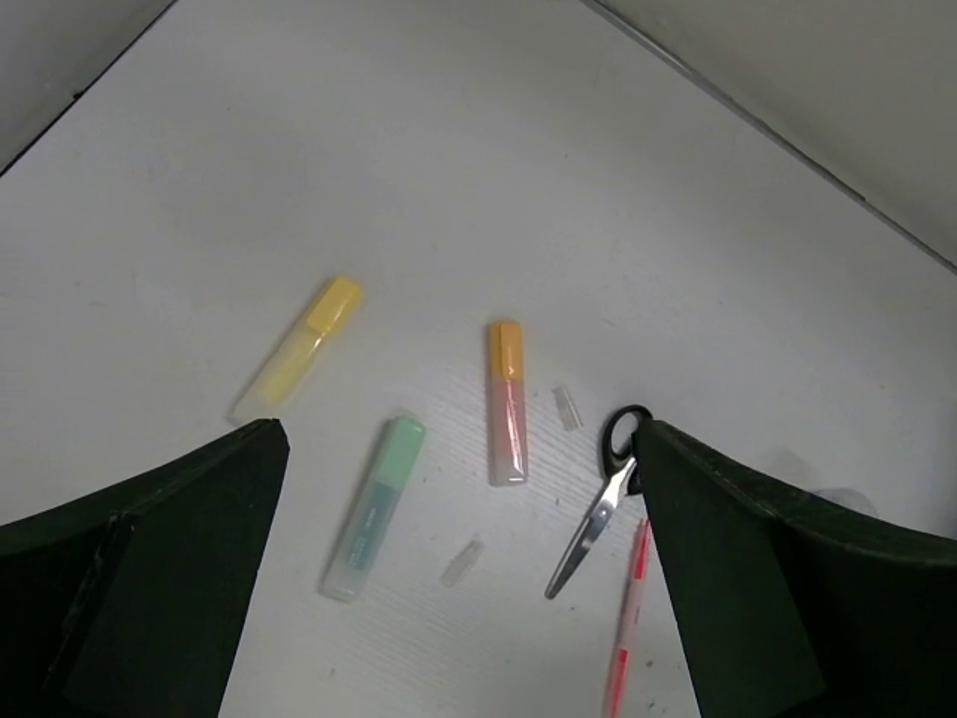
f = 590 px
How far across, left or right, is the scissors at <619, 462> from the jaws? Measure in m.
0.108 meters right.
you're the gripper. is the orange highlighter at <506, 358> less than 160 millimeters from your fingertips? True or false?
False.
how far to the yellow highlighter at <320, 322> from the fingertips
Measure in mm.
260 millimeters.
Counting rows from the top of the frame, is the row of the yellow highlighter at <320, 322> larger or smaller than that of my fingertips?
Smaller.
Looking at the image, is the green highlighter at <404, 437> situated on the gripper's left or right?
Left.
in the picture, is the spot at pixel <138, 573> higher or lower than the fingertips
Lower.
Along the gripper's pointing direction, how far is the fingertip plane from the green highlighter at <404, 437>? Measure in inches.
4.9 inches.
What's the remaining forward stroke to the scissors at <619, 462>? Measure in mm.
137 millimeters.
